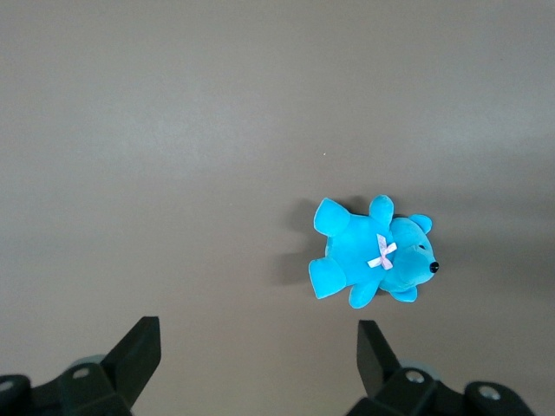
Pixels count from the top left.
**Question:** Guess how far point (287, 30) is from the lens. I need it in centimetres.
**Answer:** 50.4 cm

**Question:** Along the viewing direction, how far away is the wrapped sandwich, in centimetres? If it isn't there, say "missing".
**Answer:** missing

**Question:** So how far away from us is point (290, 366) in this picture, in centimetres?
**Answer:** 59.4 cm

